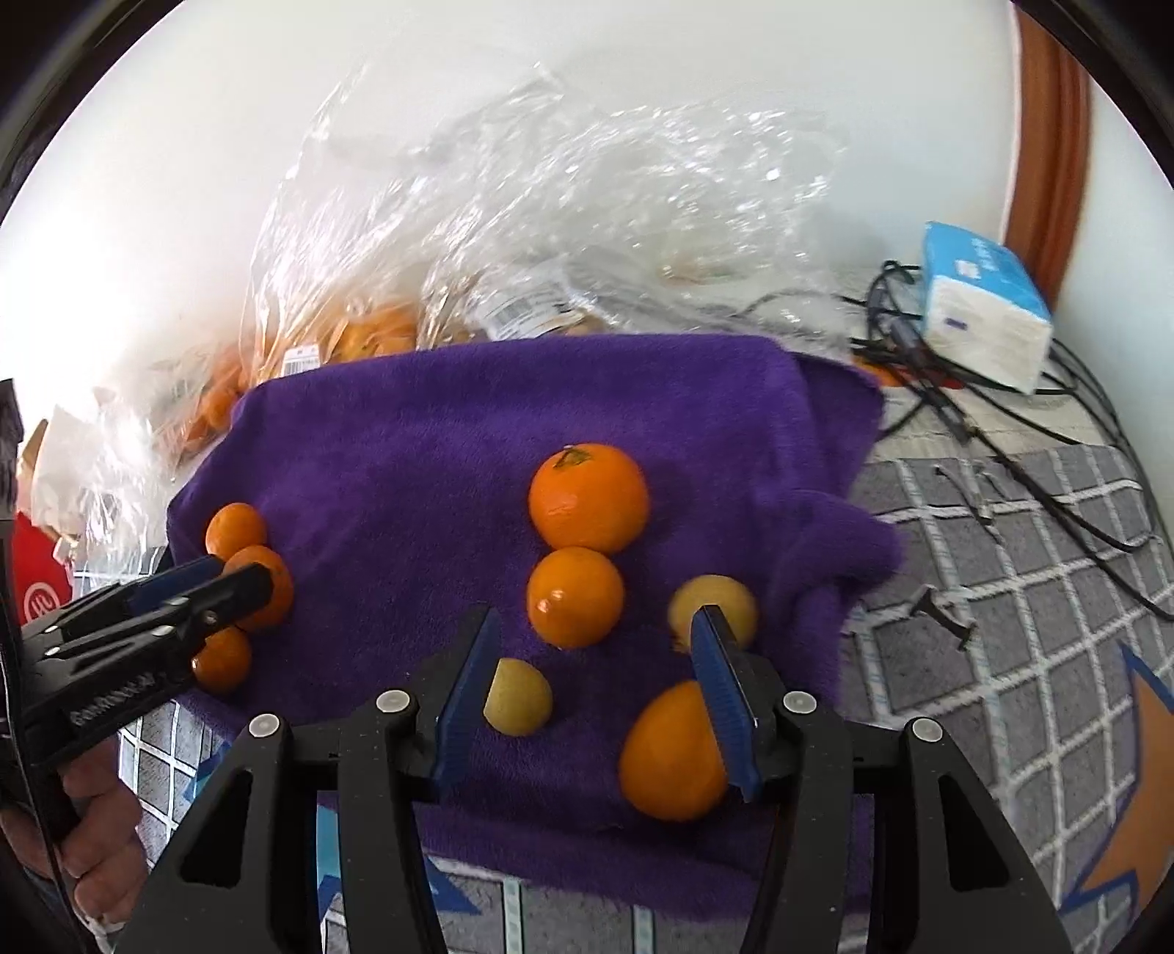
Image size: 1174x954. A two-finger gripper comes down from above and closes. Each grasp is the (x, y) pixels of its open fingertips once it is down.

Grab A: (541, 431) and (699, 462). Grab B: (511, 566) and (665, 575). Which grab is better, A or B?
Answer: B

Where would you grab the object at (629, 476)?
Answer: [[506, 545], [671, 564]]

